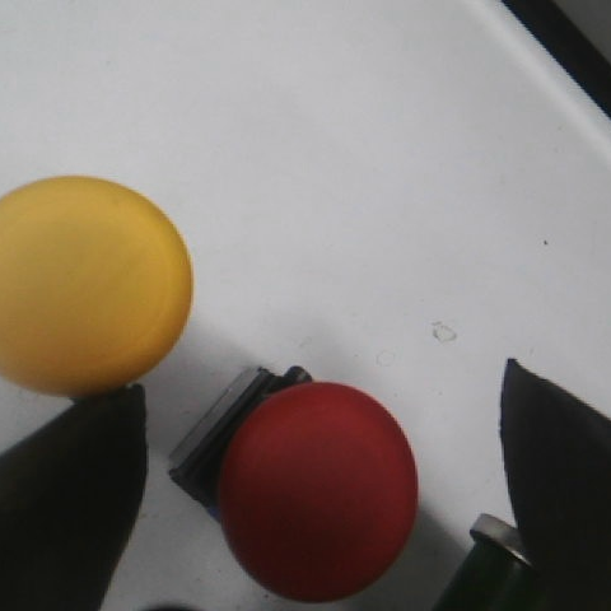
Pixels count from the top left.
Query: Figure out the distance from the fingertips to the yellow button near x=74, y=270. (Unit: inches)
Result: 2.2
